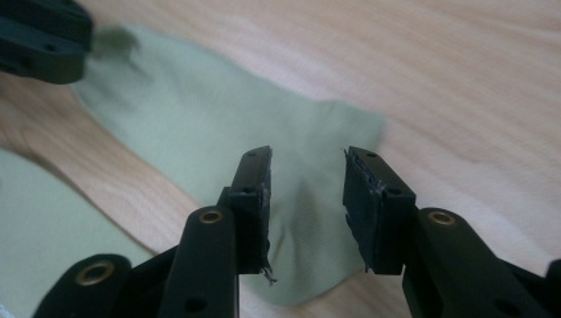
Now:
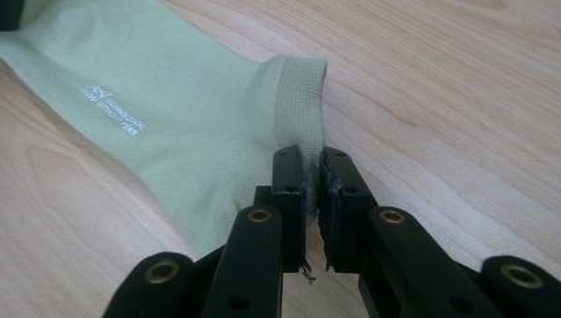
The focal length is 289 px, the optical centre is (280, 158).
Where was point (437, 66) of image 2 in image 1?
[495, 97]
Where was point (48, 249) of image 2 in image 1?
hidden
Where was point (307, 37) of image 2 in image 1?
[355, 69]
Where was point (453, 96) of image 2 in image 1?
[515, 128]
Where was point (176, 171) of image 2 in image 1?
hidden
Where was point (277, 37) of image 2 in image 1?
[324, 70]
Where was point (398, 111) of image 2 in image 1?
[457, 147]
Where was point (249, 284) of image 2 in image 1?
on the gripper
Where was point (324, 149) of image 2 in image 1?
moved
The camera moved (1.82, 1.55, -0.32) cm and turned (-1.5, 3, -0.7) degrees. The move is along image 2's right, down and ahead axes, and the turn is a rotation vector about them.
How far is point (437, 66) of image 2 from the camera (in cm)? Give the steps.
In image 1: (495, 97)
Lens distortion: small
Without the rotation = (495, 97) rotated by (1.5, -3, 0.7) degrees = (474, 94)
Disparity in x = 474 − 437 = 37 px
Pixels from centre = 474 − 280 = 194 px
Depth = (focal length × move right − pixels from centre × move ahead) ÷ disparity = (289 × 1.82 − 194 × (-0.32)) ÷ 37 = (525.98 − (-62.08)) ÷ 37 = 588.06 ÷ 37 = 15.9 cm
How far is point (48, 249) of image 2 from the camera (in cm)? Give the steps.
In image 1: hidden, so can't triangulate
Estimated depth ≈ 12.9 cm
